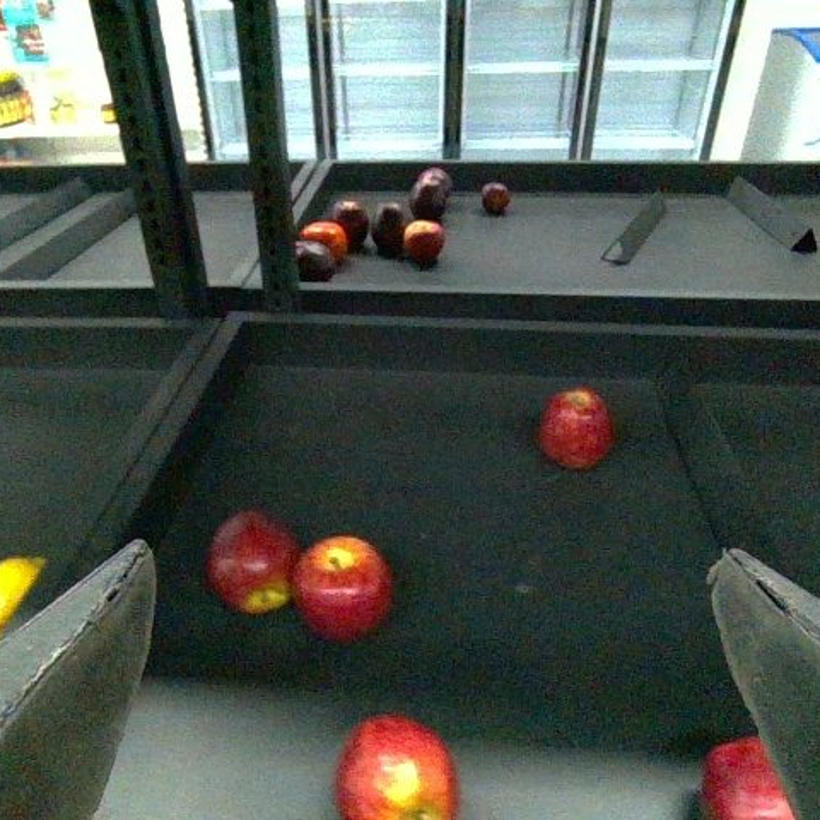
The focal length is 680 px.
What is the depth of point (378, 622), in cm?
56.5
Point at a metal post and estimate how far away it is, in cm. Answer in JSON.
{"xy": [140, 154], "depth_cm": 82.7}
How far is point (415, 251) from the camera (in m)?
1.17
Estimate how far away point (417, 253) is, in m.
1.18
